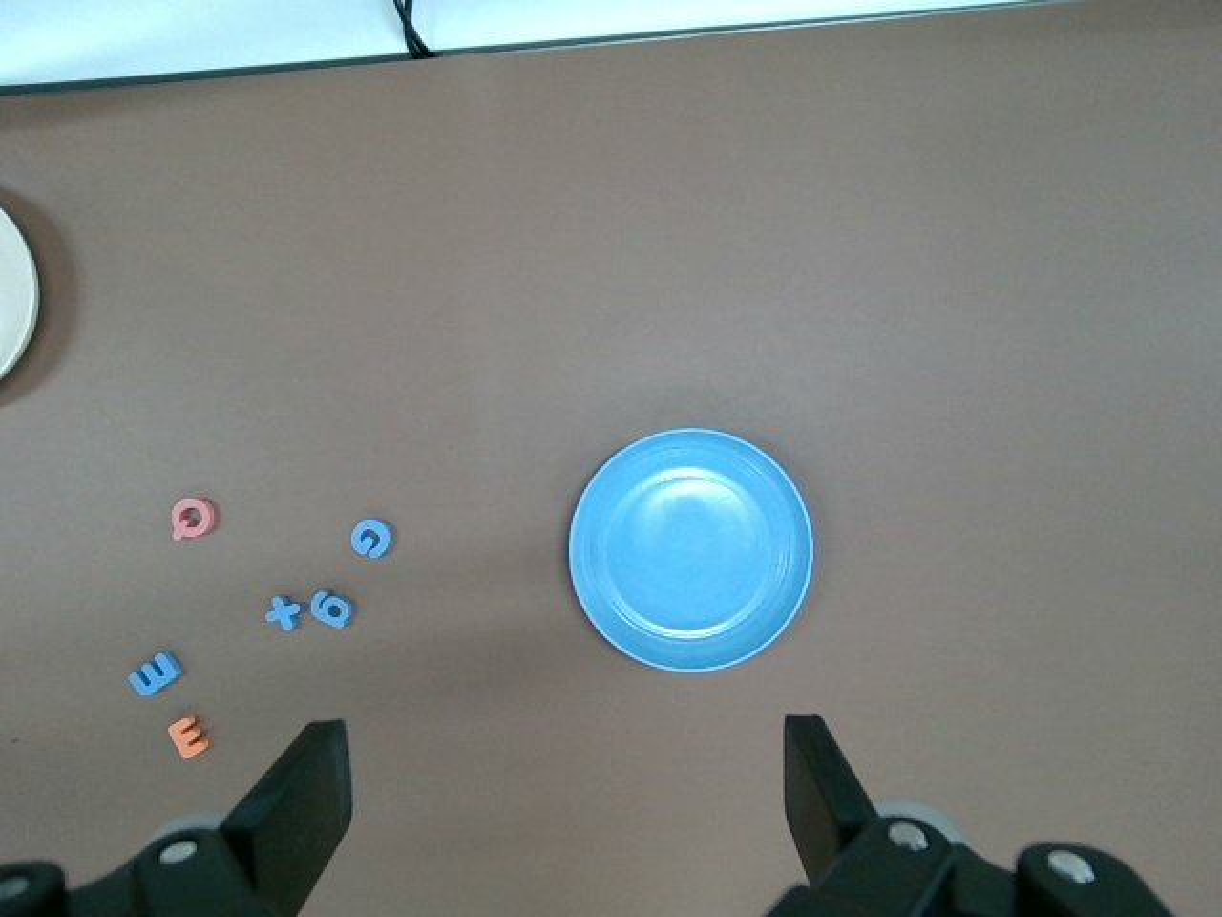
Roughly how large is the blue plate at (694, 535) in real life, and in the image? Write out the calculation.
Real size ≈ 19.8 cm
Edge pixels: (569, 551), (814, 551)
Apparent size = 814 − 569 = 245 px
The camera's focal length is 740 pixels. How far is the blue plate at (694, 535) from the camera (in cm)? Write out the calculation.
Distance = focal length × real size / apparent size = 740 × 19.8 / 245 = 59.8 cm
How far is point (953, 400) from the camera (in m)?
0.620
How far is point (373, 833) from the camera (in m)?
0.625
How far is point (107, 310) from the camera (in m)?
0.620
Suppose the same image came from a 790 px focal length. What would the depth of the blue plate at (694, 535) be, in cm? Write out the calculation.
Distance = focal length × real size / apparent size = 790 × 19.8 / 245 = 63.8 cm
